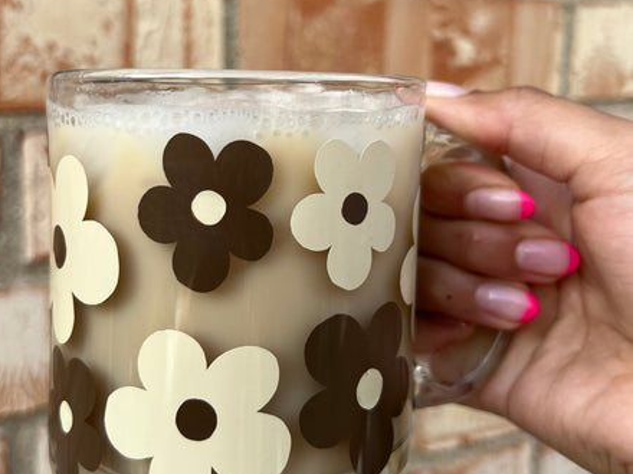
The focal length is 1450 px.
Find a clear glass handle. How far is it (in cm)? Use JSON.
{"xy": [484, 341], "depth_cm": 39.8}
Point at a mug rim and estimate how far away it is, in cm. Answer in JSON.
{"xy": [232, 76], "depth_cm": 28.6}
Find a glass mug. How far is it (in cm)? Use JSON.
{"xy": [238, 299], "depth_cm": 28.9}
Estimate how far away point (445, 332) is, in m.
0.397
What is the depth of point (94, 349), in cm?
30.3
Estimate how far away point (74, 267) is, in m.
0.306
